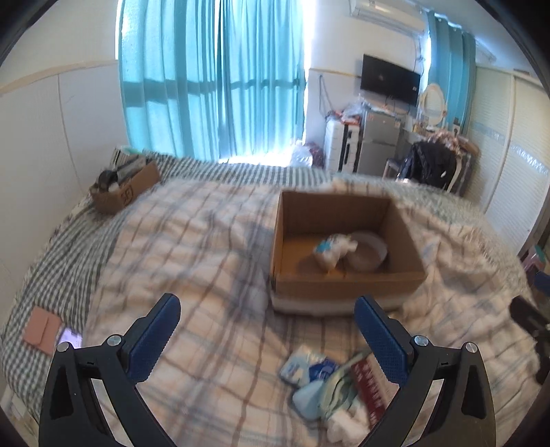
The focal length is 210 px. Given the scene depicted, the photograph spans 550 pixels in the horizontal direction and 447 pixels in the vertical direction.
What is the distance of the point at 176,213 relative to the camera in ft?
1.38

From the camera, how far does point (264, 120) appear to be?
2154 mm

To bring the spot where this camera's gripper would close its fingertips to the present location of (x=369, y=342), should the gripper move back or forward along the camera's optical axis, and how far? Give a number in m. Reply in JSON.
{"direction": "back", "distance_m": 0.047}

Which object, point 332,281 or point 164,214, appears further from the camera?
point 164,214

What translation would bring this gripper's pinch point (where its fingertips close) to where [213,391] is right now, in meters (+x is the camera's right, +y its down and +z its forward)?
(-0.054, 0.123, 0.036)

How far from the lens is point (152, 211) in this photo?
1.339 feet

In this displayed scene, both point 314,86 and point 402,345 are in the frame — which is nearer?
point 402,345

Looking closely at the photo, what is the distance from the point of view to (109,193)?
0.46 metres

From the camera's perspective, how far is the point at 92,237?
16.25 inches

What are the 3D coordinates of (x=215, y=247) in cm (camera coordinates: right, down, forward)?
(-9.3, 2.2, 37.2)

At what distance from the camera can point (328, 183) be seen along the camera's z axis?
540 millimetres

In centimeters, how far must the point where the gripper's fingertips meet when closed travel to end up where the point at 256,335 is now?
17.7

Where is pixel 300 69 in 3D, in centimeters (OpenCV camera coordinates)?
(36.1, -179.2, 174.1)

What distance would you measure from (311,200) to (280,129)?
217.6 cm

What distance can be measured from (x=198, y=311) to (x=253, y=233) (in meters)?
0.19

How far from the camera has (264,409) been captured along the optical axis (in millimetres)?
175

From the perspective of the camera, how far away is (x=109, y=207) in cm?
49.1

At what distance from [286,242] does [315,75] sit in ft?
7.08

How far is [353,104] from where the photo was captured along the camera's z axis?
177.9 cm

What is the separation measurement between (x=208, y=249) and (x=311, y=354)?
0.24 m

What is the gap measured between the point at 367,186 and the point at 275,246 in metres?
0.39

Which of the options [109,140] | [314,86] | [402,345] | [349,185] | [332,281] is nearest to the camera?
[402,345]

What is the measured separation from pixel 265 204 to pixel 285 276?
274 millimetres

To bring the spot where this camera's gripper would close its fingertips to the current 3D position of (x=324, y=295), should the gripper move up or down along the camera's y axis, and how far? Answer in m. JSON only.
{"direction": "down", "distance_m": 0.041}

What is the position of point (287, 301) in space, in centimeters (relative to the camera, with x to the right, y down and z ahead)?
(2.7, 8.6, 26.8)

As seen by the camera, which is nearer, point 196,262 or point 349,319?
point 349,319

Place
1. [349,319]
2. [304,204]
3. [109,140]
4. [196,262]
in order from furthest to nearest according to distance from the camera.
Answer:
[109,140] → [304,204] → [196,262] → [349,319]
